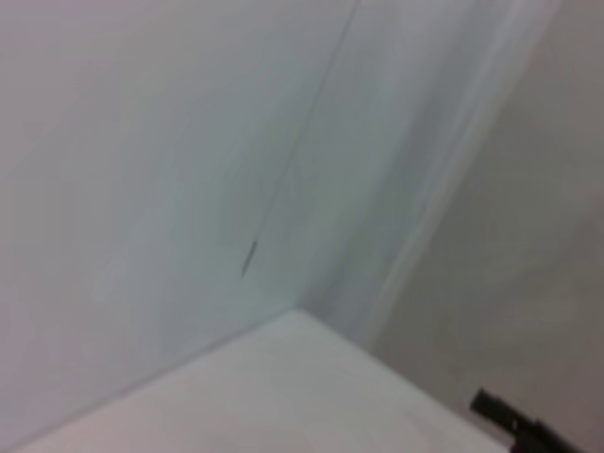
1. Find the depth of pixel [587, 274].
149.1 centimeters
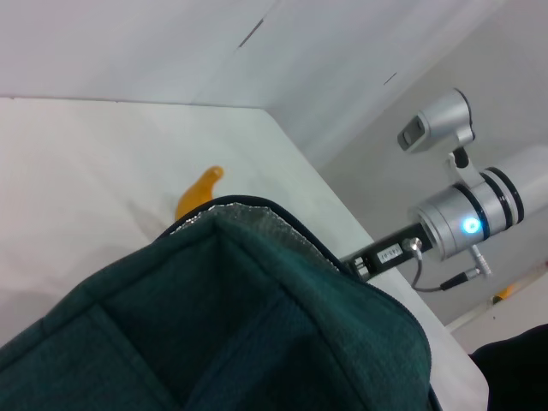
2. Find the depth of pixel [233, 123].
77.6 centimeters
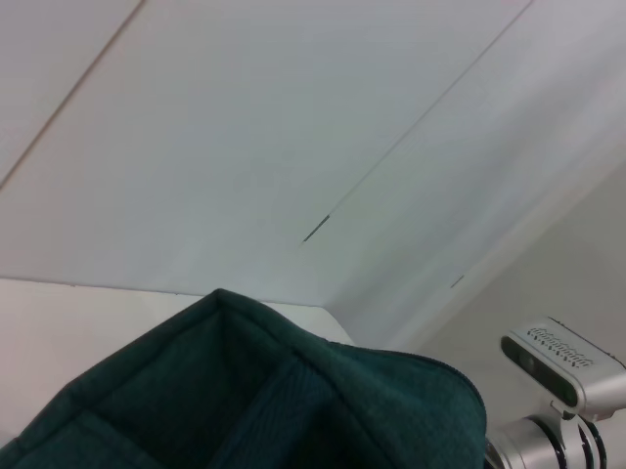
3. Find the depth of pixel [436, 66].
59.6 centimeters
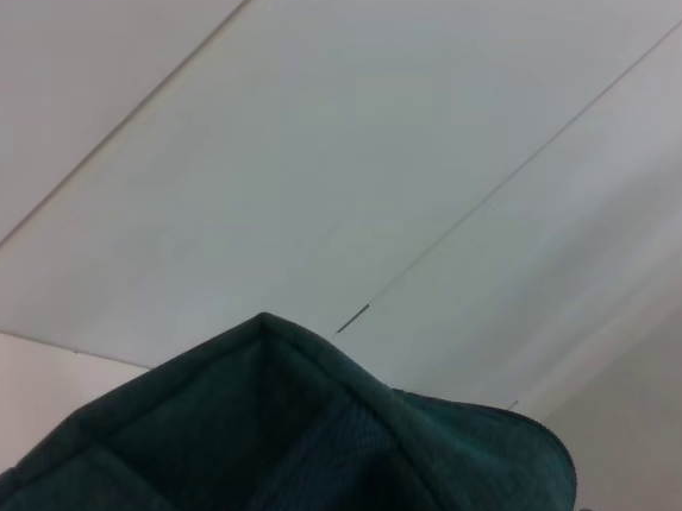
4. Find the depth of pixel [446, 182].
64.7 centimeters
